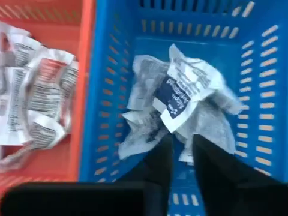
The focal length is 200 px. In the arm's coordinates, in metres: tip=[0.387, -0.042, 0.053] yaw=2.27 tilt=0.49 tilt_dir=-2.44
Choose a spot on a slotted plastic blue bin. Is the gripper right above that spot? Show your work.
Slotted plastic blue bin: at (150, 47)
Where the gripper would land: (176, 140)
Offset right in the image ~ -0.021 m
Offset up in the image ~ 0.075 m
Image right, in the arm's axes = (cos(yaw), sin(yaw)) = (cos(2.27), sin(2.27)) = (-0.644, 0.765)
Image up, in the arm's axes = (-sin(yaw), cos(yaw)) = (-0.765, -0.644)
Move = offset right * image right + offset up * image up = -0.021 * (-0.644, 0.765) + 0.075 * (-0.765, -0.644) = (-0.044, -0.064) m
Goal = tip + move = (0.387, -0.042) + (-0.044, -0.064) = (0.343, -0.106) m
Length of the move = sqrt((-0.044)**2 + (-0.064)**2) = 0.078 m
Lined up (within 0.02 m)? 0.078 >= 0.02, so no
